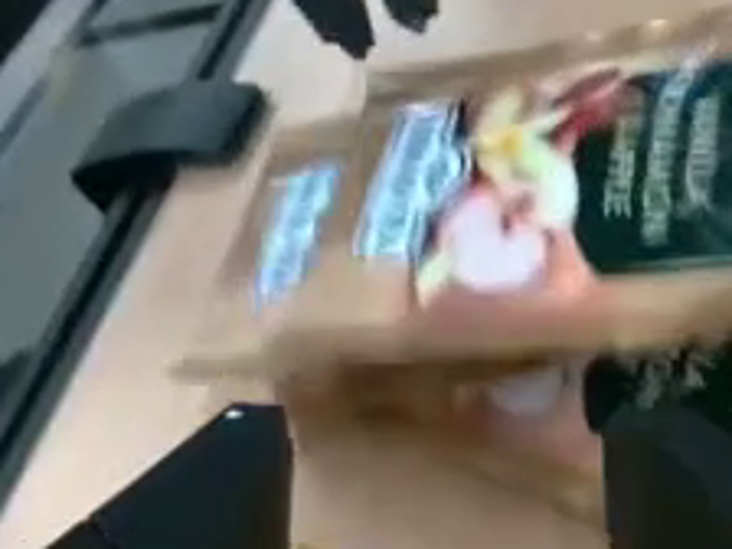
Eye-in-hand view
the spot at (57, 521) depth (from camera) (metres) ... 0.22
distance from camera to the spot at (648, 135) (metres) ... 0.16
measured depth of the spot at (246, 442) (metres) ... 0.09
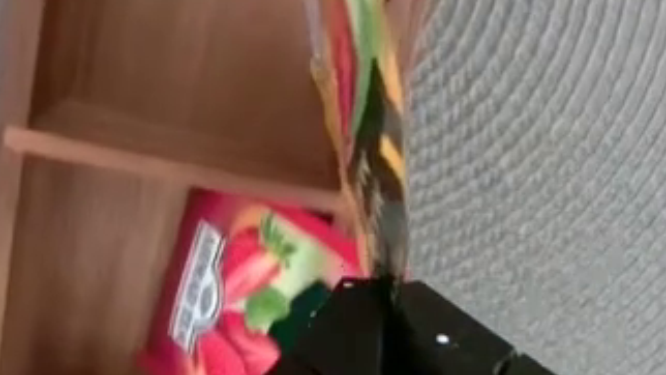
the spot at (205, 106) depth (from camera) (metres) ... 0.18
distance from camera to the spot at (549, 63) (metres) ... 0.19
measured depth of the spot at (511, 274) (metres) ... 0.21
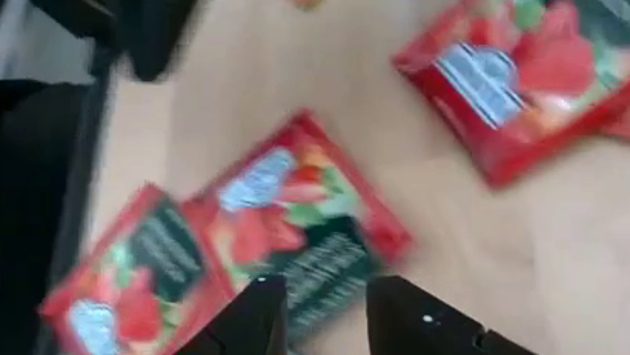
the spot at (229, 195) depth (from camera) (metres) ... 0.20
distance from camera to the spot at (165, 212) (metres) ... 0.22
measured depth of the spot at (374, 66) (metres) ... 0.21
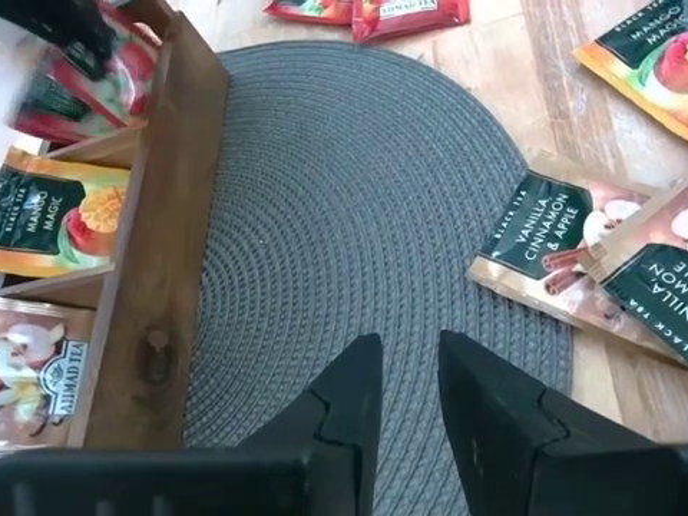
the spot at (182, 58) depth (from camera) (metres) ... 0.25
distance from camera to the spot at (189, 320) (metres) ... 0.22
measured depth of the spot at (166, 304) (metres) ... 0.21
